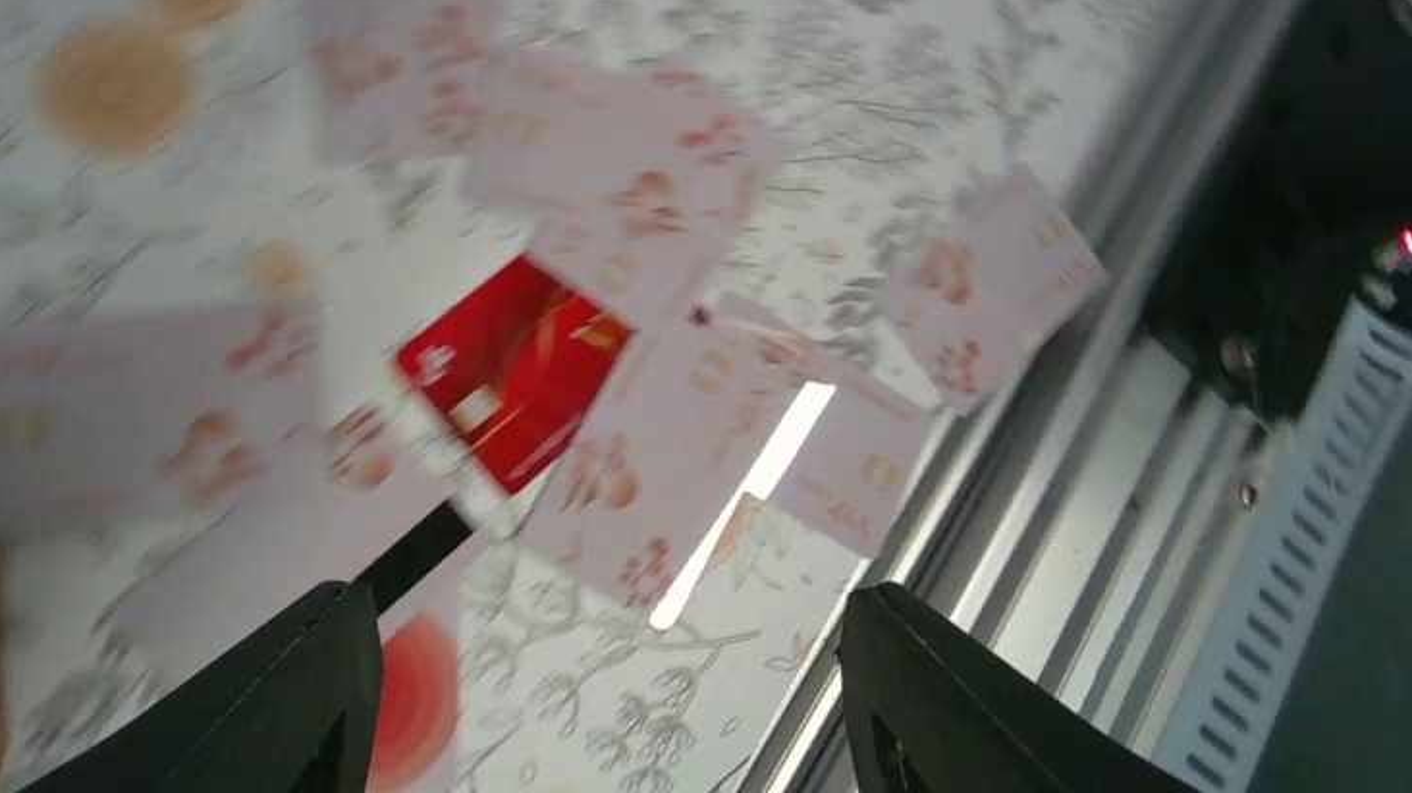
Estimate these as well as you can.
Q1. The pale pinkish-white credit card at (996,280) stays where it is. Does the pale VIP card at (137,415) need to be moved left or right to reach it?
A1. right

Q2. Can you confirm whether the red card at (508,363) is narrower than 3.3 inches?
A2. Yes

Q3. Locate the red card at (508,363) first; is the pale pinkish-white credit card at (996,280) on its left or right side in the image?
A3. right

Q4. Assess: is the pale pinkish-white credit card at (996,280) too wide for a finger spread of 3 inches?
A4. No

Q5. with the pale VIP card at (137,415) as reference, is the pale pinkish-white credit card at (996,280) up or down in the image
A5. up

